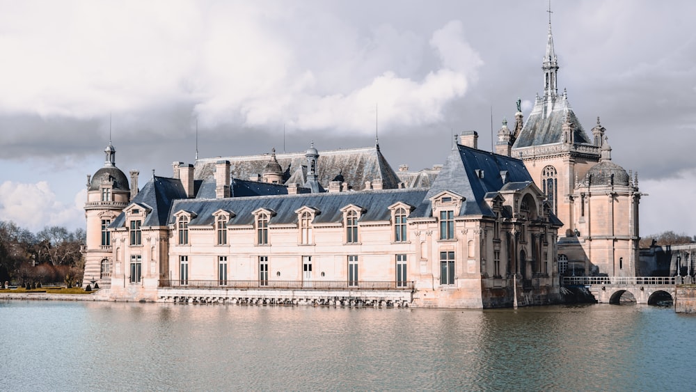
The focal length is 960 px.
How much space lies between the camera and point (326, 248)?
70.2 m

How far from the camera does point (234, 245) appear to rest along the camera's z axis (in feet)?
245

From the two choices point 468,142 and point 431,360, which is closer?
point 431,360

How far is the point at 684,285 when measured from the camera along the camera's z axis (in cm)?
6206

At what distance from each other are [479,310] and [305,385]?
2896cm

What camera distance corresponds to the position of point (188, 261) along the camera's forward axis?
3019 inches

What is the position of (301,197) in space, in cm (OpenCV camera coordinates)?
(-355, 11, 7406)

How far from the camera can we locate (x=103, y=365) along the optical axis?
4016 centimetres

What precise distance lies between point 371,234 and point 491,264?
919 centimetres

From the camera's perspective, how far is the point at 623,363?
39.1 metres

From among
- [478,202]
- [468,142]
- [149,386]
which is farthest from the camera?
[468,142]

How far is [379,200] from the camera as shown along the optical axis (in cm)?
6938

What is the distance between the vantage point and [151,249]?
253 ft

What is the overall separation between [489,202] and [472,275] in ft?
17.0

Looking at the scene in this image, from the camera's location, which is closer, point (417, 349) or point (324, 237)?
point (417, 349)

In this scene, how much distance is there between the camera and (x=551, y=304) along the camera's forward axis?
7225cm

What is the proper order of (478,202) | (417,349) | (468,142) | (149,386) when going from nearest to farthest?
1. (149,386)
2. (417,349)
3. (478,202)
4. (468,142)

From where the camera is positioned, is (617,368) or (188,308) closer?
(617,368)

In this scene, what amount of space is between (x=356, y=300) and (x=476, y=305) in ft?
28.6

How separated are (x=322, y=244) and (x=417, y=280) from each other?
9.08m

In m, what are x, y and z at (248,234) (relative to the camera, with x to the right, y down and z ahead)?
(-7.67, 2.99, 74.06)

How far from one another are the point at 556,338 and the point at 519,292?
20.1m

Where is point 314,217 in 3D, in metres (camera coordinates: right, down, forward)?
(-2.43, 1.59, 70.94)
